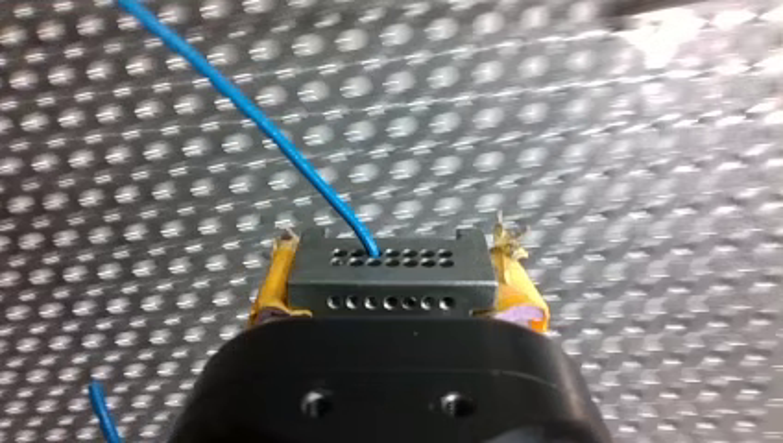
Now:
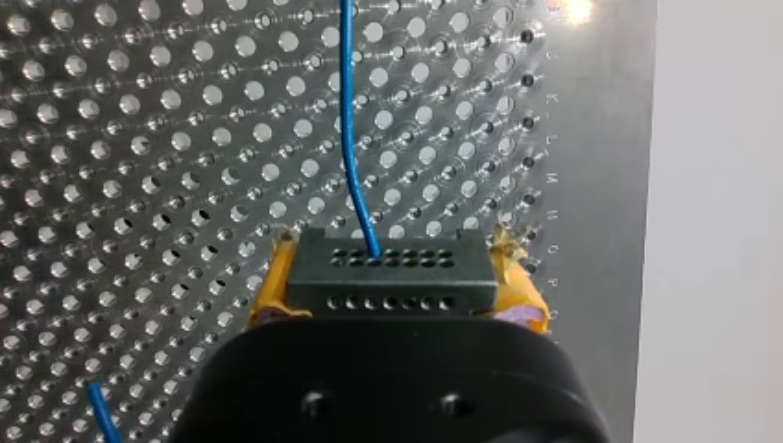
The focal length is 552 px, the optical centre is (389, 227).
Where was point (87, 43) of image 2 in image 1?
[337, 116]
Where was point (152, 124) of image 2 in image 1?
[388, 195]
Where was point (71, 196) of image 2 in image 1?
hidden
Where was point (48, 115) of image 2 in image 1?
[290, 184]
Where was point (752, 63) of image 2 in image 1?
out of view
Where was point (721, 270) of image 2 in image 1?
out of view
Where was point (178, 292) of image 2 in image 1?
hidden
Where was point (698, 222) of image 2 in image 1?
out of view
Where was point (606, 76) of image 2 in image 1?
out of view
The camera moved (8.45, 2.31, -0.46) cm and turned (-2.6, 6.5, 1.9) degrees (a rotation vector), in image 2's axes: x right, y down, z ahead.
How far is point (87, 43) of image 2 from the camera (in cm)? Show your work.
In image 1: (337, 116)
Lens distortion: small
Without the rotation = (337, 116) rotated by (2.6, -6.5, -1.9) degrees = (268, 90)
Parallax in x = 268 - 87 = 181 px
Pixels from centre = 268 - 389 = -121 px
Depth = (focal length · move right - pixels from centre · move ahead) / parallax = (552 · 8.45 - (-121) · (-0.46)) / 181 = (4664.4 - 55.66) / 181 = 4608.74 / 181 = 25.5 cm
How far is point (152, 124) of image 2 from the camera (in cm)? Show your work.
In image 1: (388, 195)
Lens distortion: small
Without the rotation = (388, 195) rotated by (2.6, -6.5, -1.9) degrees = (323, 171)
Parallax in x = 323 - 152 = 171 px
Pixels from centre = 323 - 389 = -66 px
Depth = (focal length · move right - pixels from centre · move ahead) / parallax = (552 · 8.45 - (-66) · (-0.46)) / 171 = (4664.4 - 30.36) / 171 = 4634.04 / 171 = 27.1 cm
